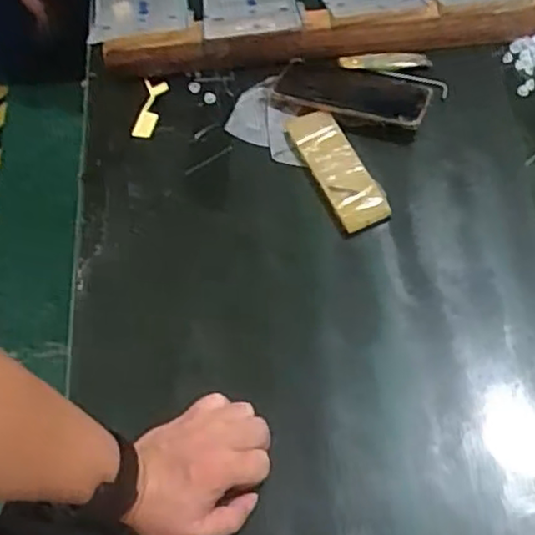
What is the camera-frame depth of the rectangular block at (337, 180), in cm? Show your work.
Edge pixels: (304, 114), (372, 225)
True size across the line of sight ≈ 13.4 cm
Size in pixels = sqrt((372 - 304)^2 + (225 - 114)^2) = 130 px
Focal length ≈ 660 px
Distance = focal length * true size / size in pixels = 660 * 13.4 / 130 = 68.0 cm
